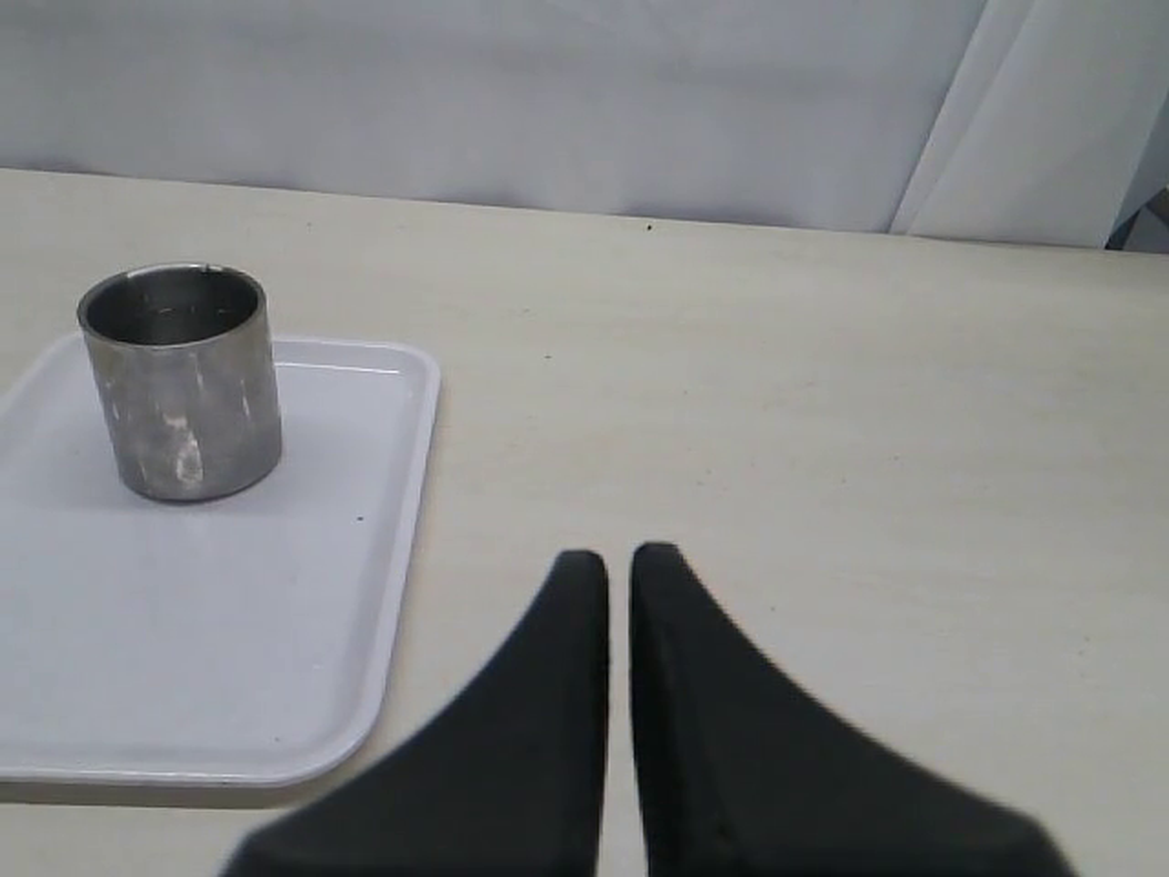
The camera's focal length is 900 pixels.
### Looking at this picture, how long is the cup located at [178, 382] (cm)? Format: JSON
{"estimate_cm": 10.8}

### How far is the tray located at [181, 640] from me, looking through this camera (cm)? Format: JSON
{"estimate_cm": 34.0}

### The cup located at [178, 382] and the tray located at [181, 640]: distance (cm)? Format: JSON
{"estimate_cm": 10.4}

